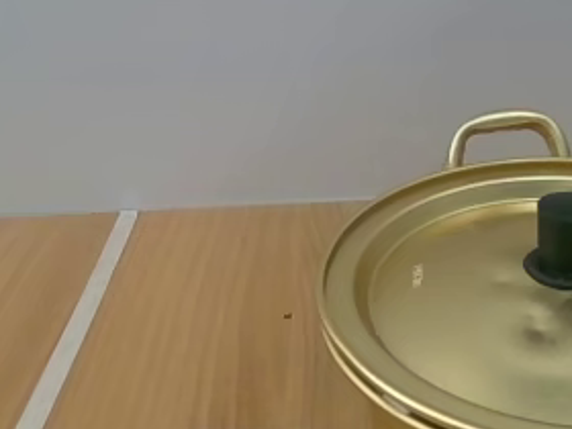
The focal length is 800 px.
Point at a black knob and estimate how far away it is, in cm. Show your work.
Location: (566, 260)
Edges: (565, 193), (565, 289)
Apparent size = 289 - 193 = 96 px
Actual size ≈ 3.2 cm
Depth = focal length * actual size / apparent size = 800 * 3.2 / 96 = 26.7 cm
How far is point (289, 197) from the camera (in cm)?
48.3
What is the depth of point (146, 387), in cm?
34.8
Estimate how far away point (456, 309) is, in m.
0.256
